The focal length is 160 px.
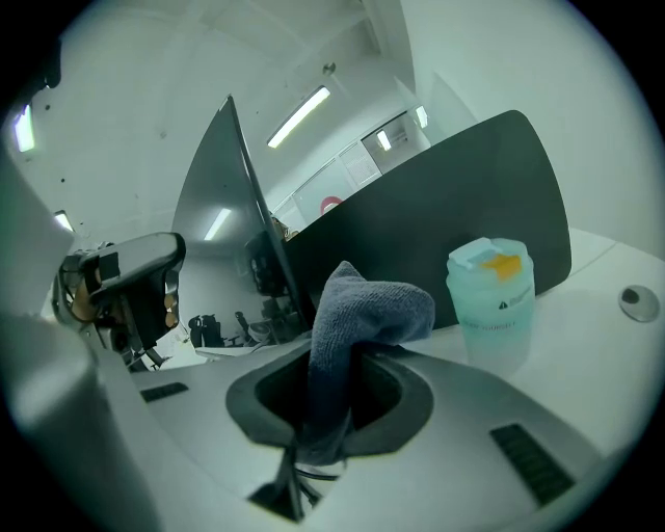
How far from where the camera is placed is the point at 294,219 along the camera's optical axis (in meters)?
3.27

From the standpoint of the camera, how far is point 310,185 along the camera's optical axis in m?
2.84

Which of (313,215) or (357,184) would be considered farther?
(313,215)

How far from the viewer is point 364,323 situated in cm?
7.9

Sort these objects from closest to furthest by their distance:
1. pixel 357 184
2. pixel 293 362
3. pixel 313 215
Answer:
pixel 293 362 → pixel 357 184 → pixel 313 215

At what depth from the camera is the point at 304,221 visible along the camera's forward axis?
10.350 ft

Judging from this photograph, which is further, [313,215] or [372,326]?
[313,215]

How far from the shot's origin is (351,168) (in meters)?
2.38

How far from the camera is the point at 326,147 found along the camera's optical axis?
8.008 feet

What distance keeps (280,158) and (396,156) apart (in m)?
2.32

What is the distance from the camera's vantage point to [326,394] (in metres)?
0.08

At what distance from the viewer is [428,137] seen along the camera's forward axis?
1595 mm

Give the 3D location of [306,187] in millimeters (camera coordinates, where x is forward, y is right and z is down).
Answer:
(2898, -473, -1454)

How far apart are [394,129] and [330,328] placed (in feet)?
10.11

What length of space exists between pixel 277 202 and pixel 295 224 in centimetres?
69.6

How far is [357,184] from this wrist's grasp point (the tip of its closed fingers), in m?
2.70

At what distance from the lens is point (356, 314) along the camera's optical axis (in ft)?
0.26

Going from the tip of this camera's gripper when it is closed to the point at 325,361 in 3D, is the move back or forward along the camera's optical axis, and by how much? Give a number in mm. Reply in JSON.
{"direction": "back", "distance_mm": 30}

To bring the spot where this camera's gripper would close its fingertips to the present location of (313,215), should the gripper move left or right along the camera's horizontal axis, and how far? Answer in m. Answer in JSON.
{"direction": "left", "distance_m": 0.326}

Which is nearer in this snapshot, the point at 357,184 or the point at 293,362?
the point at 293,362

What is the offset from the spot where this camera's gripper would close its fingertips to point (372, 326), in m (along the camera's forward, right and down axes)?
(-0.026, 0.030, -0.018)

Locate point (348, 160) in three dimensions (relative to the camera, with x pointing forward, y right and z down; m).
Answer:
(2.355, 0.308, -1.690)

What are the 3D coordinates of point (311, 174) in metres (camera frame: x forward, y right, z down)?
(2.743, -0.359, -1.660)

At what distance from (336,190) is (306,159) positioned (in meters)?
0.91

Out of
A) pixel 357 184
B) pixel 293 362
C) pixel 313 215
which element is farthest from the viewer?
pixel 313 215

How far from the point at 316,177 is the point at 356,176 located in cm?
79.6

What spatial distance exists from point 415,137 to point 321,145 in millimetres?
1602
